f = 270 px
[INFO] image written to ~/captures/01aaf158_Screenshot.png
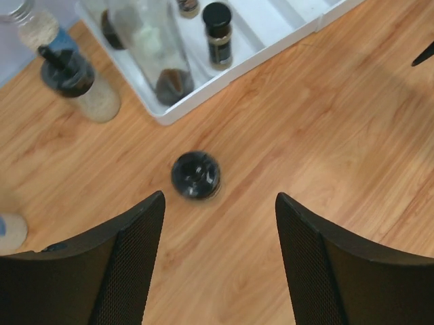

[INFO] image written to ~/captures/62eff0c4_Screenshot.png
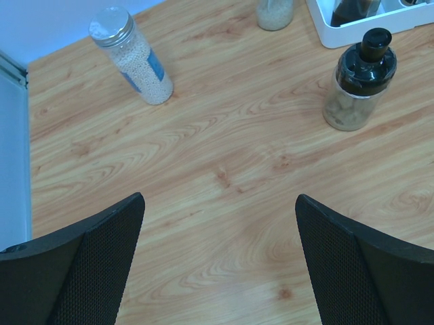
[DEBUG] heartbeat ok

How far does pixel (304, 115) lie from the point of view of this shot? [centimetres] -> 39.2
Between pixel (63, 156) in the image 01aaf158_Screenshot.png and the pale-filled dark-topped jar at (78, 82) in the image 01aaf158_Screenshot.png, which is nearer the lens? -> pale-filled dark-topped jar at (78, 82) in the image 01aaf158_Screenshot.png
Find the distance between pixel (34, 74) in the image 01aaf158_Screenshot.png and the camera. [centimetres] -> 46.9
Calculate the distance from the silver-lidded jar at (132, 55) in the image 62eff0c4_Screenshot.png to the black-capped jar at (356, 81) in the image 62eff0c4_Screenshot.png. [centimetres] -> 28.3
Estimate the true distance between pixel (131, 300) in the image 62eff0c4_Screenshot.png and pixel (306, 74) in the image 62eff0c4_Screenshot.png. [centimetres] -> 41.7
